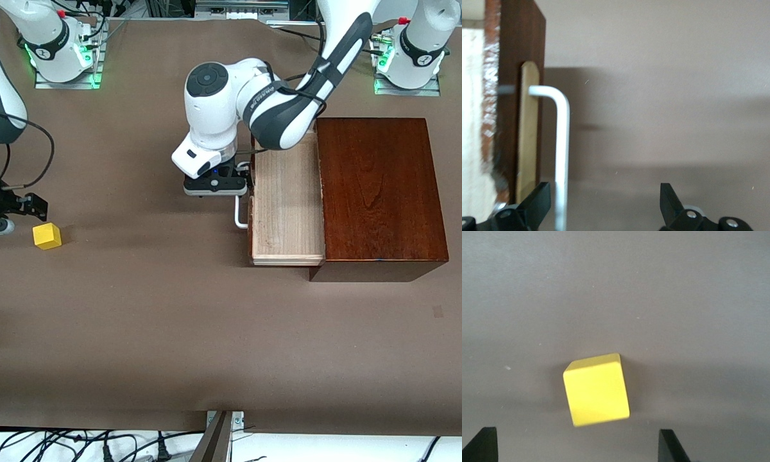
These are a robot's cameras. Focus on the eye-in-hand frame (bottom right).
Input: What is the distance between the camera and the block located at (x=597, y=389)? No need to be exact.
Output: It's roughly 23 cm from the lens.
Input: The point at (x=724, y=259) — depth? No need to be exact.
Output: Depth: 26 cm.
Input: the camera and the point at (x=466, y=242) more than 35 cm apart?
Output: no
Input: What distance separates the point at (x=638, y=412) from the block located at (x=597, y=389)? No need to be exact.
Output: Just about 7 cm.
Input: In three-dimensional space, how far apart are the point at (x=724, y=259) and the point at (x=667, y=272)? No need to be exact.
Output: Best guess: 5 cm.
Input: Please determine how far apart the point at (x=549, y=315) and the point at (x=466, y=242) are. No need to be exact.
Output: That's roughly 11 cm.
